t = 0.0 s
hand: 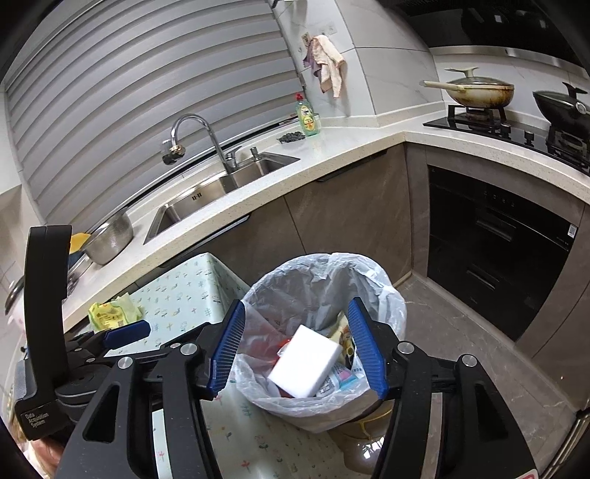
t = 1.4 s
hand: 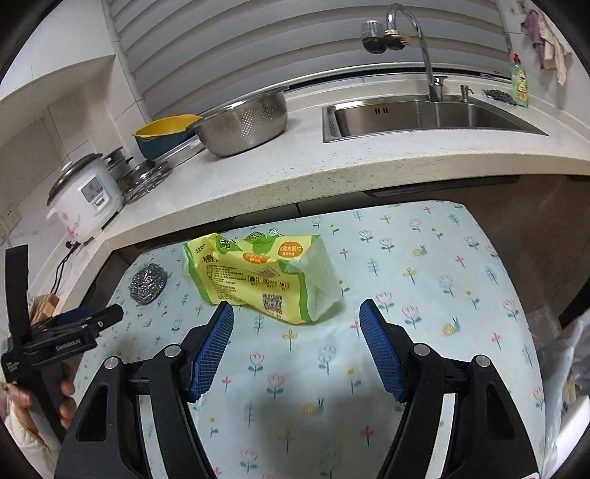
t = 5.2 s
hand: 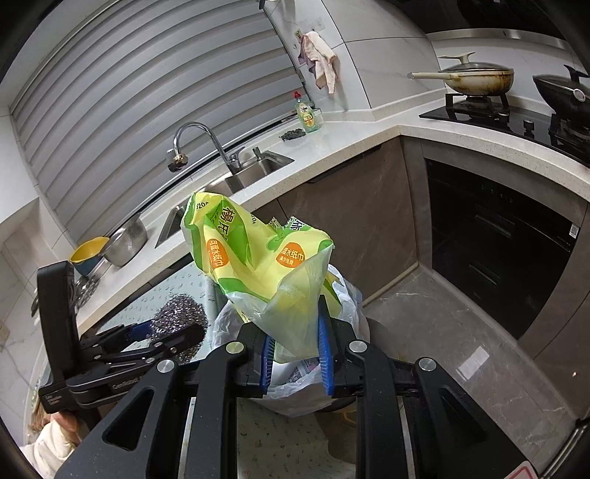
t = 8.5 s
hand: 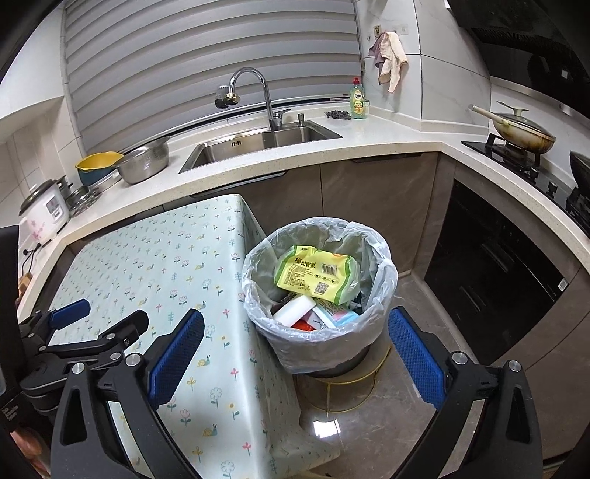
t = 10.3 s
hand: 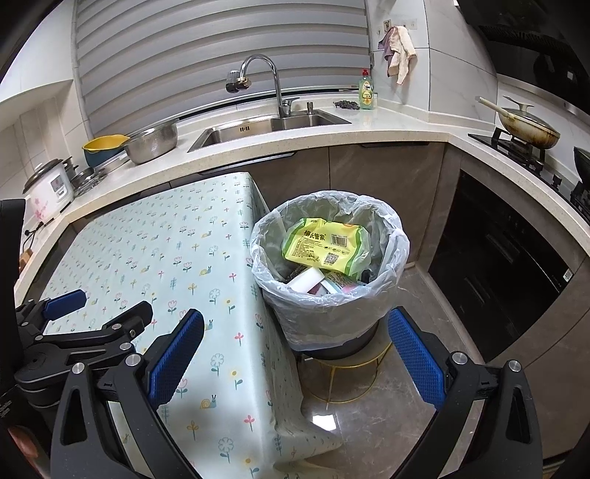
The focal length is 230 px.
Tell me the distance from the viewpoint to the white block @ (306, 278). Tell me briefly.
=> Close to 42.2 cm.
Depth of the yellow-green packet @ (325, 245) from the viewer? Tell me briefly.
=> Maybe 41.3 cm.
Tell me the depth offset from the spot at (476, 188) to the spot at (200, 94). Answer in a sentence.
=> The spot at (200, 94) is farther by 28.9 cm.
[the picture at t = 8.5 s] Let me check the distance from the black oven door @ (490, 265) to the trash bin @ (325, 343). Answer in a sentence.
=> They're about 74.3 cm apart.
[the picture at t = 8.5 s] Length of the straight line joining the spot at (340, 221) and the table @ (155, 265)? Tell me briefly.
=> About 40.2 cm apart.
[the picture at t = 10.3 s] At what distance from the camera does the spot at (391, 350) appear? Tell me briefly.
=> 88.3 cm or so.
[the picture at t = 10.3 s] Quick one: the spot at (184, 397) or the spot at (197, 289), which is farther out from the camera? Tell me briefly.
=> The spot at (197, 289), by depth.
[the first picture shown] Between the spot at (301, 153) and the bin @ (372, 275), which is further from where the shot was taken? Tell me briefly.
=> Farther: the spot at (301, 153)
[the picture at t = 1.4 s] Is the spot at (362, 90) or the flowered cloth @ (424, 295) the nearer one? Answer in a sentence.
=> The flowered cloth @ (424, 295) sits closer.
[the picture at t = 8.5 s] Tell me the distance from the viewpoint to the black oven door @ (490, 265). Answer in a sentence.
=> It's about 60.6 cm away.
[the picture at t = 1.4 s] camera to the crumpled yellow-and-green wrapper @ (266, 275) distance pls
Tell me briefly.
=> Roughly 19.5 cm from the viewpoint.
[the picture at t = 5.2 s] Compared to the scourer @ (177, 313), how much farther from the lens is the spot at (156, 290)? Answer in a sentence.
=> That's about 41.5 cm.
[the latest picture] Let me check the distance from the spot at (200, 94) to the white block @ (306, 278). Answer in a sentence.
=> It's about 111.1 cm.
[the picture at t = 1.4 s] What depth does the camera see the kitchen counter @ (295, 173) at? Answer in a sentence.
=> It's about 30.9 cm away.
